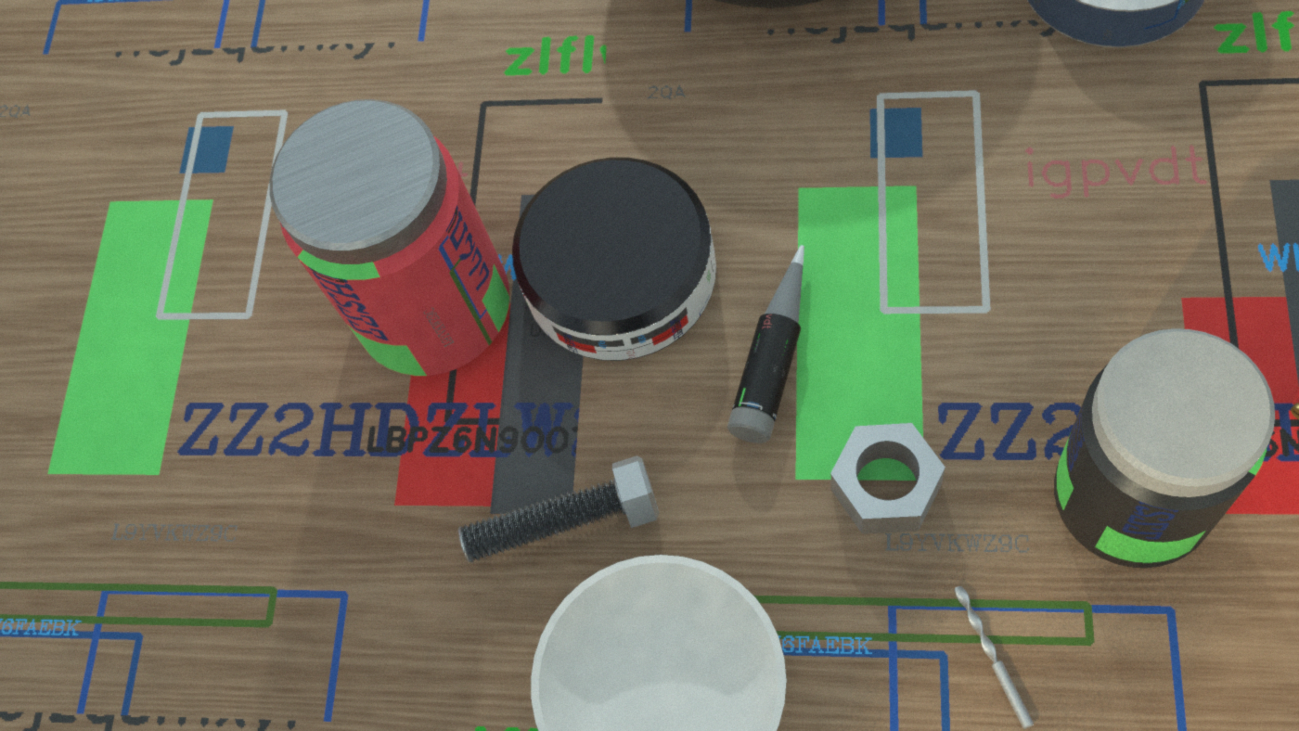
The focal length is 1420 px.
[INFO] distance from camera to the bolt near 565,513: 571 millimetres.
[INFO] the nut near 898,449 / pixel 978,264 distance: 97 millimetres.
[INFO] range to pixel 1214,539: 552 millimetres.
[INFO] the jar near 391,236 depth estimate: 517 millimetres.
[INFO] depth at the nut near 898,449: 568 millimetres.
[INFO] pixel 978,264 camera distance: 611 millimetres.
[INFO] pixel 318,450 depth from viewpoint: 614 millimetres.
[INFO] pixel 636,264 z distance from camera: 592 millimetres.
